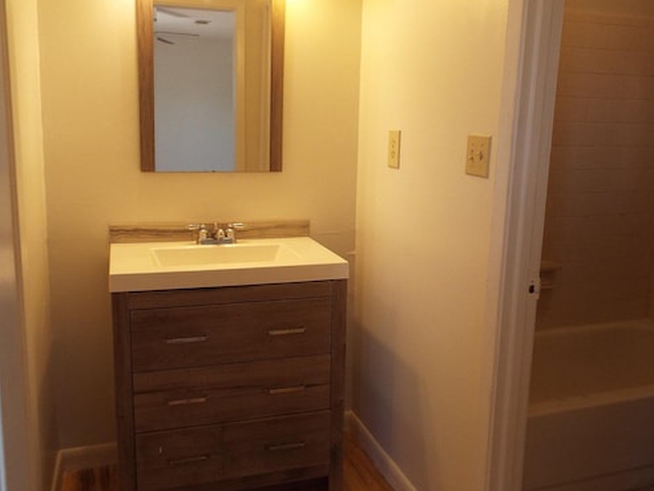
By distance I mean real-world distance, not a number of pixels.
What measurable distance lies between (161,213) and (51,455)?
0.89 m

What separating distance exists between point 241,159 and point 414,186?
686 mm

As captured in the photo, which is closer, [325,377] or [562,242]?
[325,377]

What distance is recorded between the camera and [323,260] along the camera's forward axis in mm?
1938

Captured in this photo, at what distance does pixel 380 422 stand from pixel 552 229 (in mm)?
1145

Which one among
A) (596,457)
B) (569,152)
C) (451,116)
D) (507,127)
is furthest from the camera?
(569,152)

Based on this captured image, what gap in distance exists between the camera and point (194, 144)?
7.05 ft

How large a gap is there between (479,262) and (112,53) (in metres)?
1.42

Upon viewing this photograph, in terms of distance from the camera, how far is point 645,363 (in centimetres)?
278

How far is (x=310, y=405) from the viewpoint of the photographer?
1.98 m

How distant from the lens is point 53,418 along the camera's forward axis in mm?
2094

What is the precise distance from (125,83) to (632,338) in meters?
2.49

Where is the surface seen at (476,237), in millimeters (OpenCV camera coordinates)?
(407, -22, 1611)

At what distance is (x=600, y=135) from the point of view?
259cm

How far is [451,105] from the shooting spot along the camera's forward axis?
1.70 m

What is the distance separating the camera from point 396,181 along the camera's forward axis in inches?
81.4

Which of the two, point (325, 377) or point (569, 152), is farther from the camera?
point (569, 152)

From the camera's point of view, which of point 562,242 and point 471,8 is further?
point 562,242

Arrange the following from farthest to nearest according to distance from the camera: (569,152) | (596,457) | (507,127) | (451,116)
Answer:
(569,152) > (596,457) > (451,116) > (507,127)

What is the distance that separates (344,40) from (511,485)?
164 cm

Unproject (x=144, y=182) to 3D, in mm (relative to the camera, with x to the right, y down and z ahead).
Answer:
(-668, -229, 2137)

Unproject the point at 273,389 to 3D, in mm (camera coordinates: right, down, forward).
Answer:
(-175, 464, 1921)

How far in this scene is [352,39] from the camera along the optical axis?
2.28m
